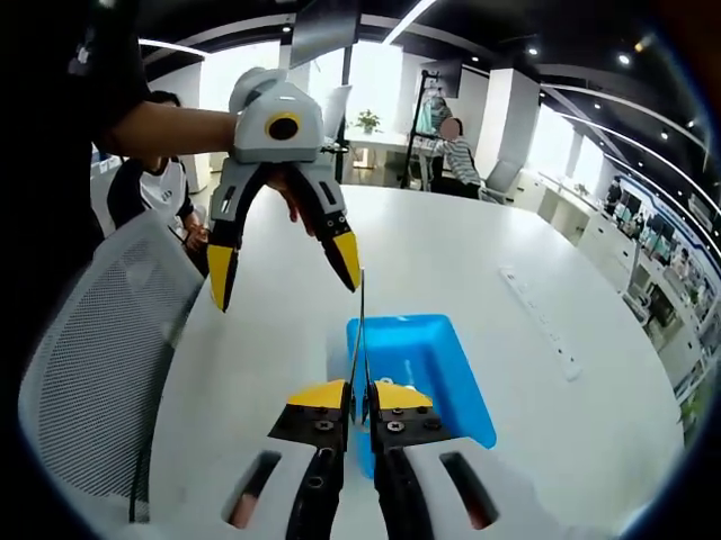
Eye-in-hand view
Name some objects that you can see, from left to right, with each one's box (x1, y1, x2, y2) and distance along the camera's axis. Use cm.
1. blue plastic tray: [346, 315, 497, 478], 28.3 cm
2. green potted plant: [356, 109, 380, 134], 262.0 cm
3. gray mesh chair: [483, 160, 522, 205], 185.1 cm
4. white power strip: [500, 268, 582, 381], 35.0 cm
5. white cabinet: [511, 170, 546, 214], 254.2 cm

